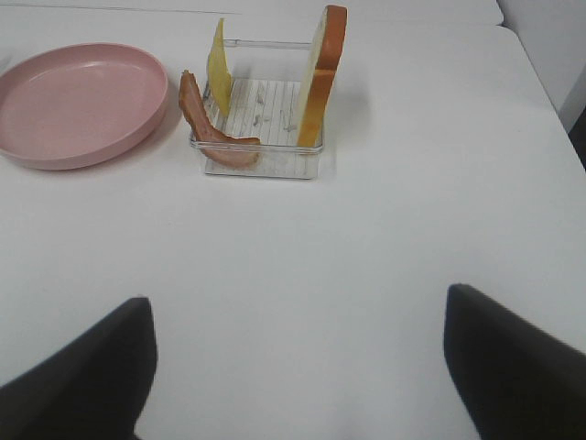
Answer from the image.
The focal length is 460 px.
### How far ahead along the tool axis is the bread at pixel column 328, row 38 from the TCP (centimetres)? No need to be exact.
35 cm

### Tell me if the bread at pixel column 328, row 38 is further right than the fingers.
yes

